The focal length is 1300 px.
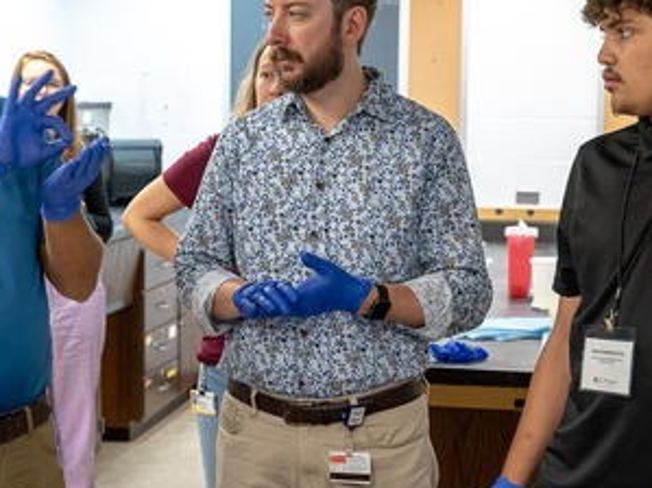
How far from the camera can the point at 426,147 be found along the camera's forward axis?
254 centimetres

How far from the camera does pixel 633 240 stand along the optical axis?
6.94ft

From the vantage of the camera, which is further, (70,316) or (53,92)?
(70,316)

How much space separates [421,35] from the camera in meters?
7.64

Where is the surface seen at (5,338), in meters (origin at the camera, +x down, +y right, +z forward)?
(0.17, -0.58, 2.34)

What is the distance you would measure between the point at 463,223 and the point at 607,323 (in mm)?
498

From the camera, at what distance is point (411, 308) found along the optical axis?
2.39 m

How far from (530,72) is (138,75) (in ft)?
7.67

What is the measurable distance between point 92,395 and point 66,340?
0.68 ft

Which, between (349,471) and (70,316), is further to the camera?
(70,316)

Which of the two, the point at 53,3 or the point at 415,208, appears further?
the point at 53,3

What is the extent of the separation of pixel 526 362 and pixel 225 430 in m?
1.07

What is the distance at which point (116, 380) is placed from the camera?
18.9ft

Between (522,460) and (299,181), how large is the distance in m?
0.69

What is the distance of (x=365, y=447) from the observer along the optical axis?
244cm

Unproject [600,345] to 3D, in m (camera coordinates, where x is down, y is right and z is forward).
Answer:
(0.16, 0.44, 2.08)

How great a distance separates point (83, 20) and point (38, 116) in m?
5.87

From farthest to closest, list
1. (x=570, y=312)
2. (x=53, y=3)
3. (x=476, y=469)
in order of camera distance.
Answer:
(x=53, y=3), (x=476, y=469), (x=570, y=312)

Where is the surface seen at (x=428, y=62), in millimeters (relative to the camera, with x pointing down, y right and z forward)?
(-1050, 590, 7658)

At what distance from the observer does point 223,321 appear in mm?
2453

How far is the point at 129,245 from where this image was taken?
555 centimetres

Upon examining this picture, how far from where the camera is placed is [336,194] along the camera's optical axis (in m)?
2.50

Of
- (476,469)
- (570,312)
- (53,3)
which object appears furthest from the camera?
(53,3)
